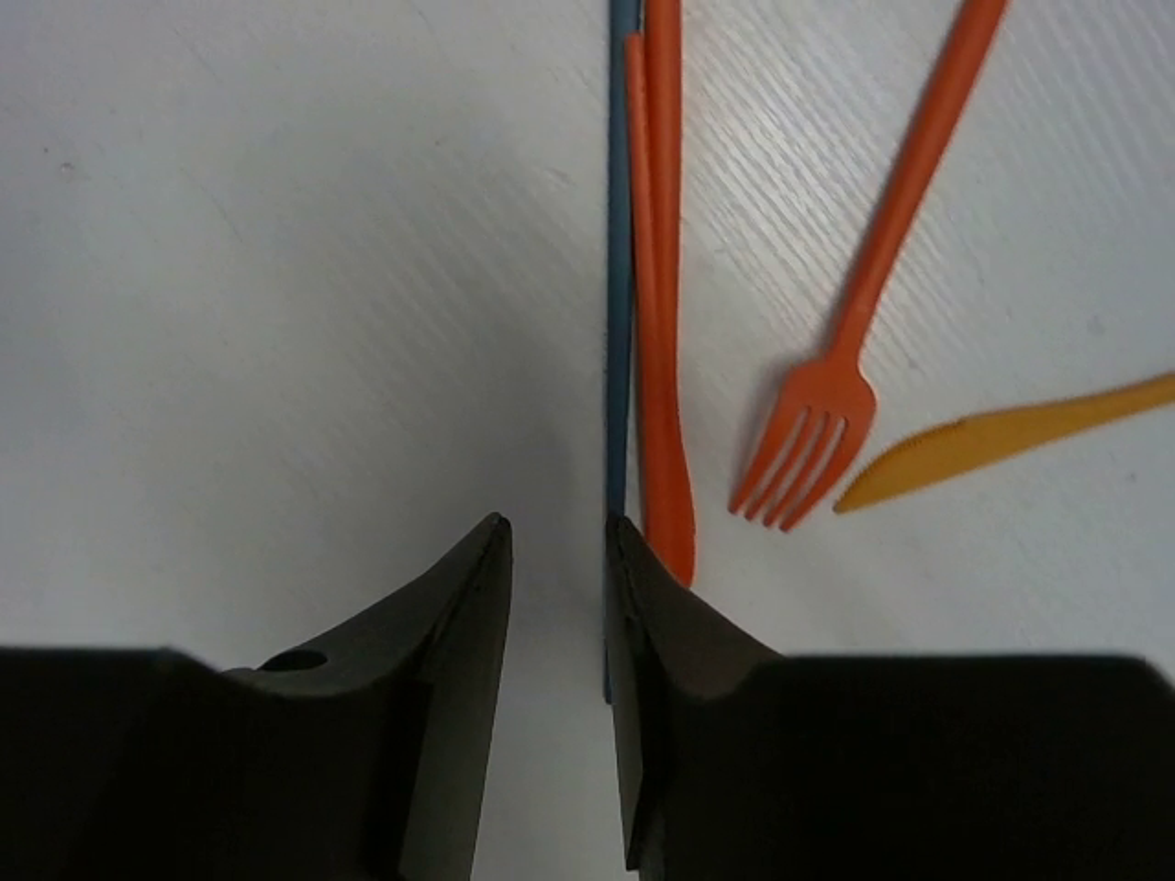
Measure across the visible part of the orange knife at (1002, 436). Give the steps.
True size ≈ 1.2 cm
Edge pixels: (994, 412), (1009, 456)
Size in the image = √((1009 - 994)² + (456 - 412)²) = 46 px
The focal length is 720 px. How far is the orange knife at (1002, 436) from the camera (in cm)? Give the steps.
Distance from the camera = focal length · true size / size in the image = 720 · 1.2 / 46 = 18.8 cm
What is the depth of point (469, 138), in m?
0.168
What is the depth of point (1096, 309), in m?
0.170
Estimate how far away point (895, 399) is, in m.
0.179
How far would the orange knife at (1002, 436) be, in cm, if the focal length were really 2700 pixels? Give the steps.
Distance from the camera = focal length · true size / size in the image = 2700 · 1.2 / 46 = 70.4 cm
